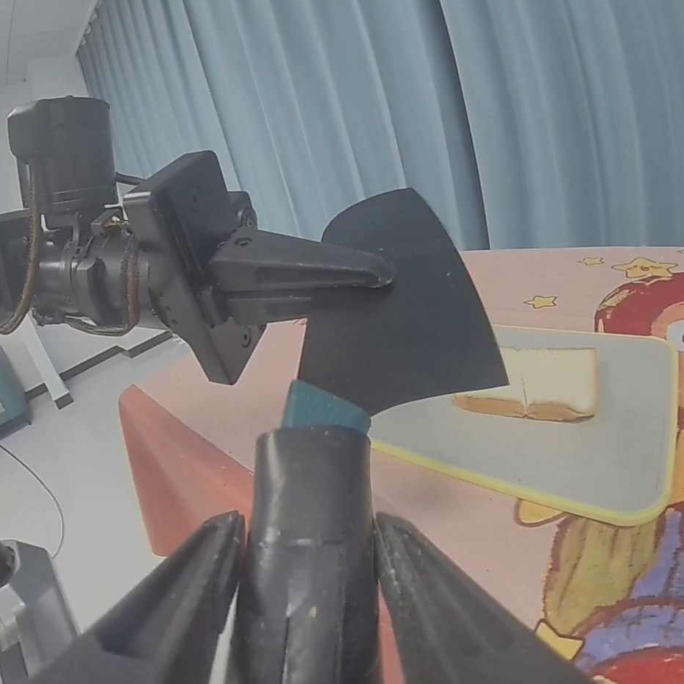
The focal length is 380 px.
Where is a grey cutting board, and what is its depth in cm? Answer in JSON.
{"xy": [602, 467], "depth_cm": 17.6}
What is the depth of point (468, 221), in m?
1.105
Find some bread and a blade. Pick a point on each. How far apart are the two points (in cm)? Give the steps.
Bread: pixel (549, 381), depth: about 24.6 cm
Blade: pixel (407, 342), depth: about 13.5 cm
Difference in the image plane: about 14.0 cm
Depth difference = 24.6 - 13.5 = 11.1 cm
Total distance = sqrt(difference in the image plane^2 + depth difference^2) = sqrt(14.0^2 + 11.1^2) = 17.9 cm
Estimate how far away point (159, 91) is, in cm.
200.9
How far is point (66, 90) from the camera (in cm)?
265.0
